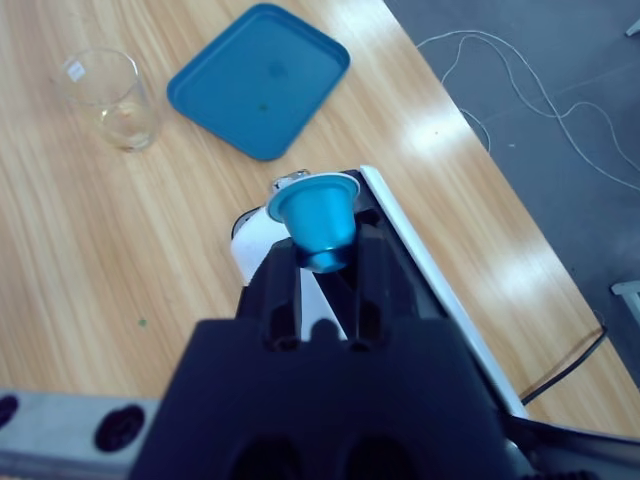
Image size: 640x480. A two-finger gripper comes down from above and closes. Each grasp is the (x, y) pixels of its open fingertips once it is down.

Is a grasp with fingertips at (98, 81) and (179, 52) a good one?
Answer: No

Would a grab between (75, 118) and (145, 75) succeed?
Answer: Yes

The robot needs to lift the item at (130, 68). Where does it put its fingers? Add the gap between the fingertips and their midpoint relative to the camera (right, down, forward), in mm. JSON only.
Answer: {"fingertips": [[66, 114], [152, 81]], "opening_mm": 90, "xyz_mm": [-224, -162, 302]}

